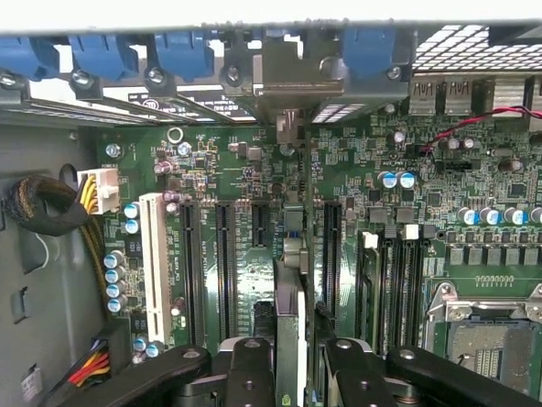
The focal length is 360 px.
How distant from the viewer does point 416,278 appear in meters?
0.208

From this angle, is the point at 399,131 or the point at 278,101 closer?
the point at 278,101

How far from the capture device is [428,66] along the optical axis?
0.149 m

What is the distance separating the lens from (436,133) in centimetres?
19.5

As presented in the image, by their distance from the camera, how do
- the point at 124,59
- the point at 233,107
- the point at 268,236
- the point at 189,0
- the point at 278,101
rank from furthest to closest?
the point at 268,236 → the point at 233,107 → the point at 278,101 → the point at 124,59 → the point at 189,0

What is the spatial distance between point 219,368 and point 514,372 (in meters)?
0.207

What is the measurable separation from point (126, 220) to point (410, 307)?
0.175m

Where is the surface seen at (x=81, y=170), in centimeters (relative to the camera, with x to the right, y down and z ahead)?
(-10.7, -1.9, 20.2)

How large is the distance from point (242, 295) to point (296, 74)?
0.153 metres

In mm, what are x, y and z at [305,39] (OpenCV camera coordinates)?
(9, -41, 89)

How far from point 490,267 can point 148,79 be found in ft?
0.677

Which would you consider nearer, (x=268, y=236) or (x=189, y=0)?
(x=189, y=0)

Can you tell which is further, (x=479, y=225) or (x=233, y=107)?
(x=479, y=225)

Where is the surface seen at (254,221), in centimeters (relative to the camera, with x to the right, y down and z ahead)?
(-1.0, 1.0, 20.6)

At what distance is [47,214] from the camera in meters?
0.157

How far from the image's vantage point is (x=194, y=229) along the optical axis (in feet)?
0.693

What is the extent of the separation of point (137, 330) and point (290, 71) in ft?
0.624

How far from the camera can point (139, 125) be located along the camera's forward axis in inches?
7.96

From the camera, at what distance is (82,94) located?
0.097m

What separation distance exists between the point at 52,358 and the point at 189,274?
8.0 cm

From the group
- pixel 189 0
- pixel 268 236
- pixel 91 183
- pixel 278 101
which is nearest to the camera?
pixel 189 0

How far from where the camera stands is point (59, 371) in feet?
0.610

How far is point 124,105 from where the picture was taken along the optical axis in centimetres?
11.8
